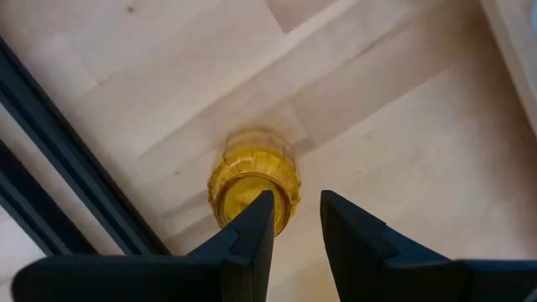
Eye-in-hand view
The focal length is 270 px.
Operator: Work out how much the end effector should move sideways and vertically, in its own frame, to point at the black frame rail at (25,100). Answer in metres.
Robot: It's 0.197m left and 0.024m up.
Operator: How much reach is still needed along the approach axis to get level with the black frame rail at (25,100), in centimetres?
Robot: The black frame rail at (25,100): 10.9cm.
